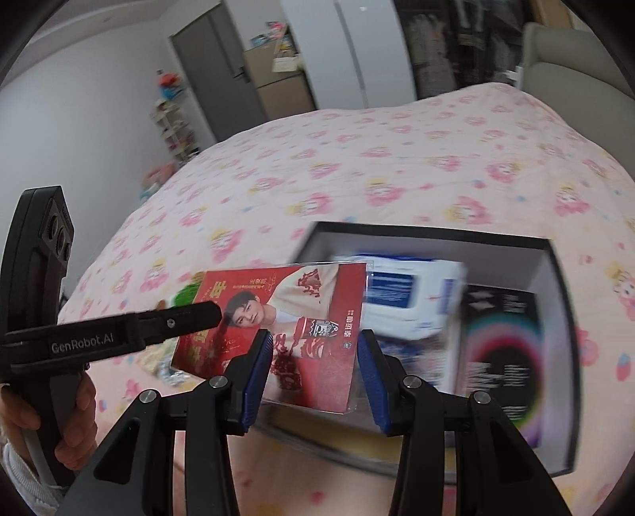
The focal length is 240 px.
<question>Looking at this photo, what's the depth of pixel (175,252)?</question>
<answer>about 21.2 inches</answer>
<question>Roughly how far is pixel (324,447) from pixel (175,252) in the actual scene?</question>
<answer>about 21.3 inches</answer>
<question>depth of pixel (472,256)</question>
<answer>about 9.4 inches</answer>
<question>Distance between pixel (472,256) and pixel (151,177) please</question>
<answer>about 99.0 inches</answer>
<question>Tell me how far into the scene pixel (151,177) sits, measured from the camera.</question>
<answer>about 72.1 inches</answer>
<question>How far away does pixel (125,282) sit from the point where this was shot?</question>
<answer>about 20.7 inches</answer>
